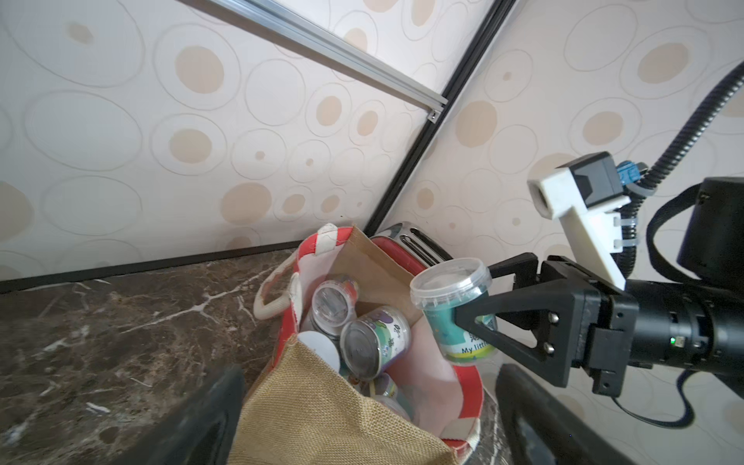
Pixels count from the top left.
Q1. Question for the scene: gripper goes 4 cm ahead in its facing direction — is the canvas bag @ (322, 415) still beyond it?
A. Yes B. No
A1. A.

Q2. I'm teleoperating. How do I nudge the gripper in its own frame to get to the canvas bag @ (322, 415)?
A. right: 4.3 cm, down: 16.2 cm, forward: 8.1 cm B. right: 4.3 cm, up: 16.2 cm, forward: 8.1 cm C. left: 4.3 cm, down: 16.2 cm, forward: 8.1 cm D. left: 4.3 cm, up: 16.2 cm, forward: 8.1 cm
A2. C.

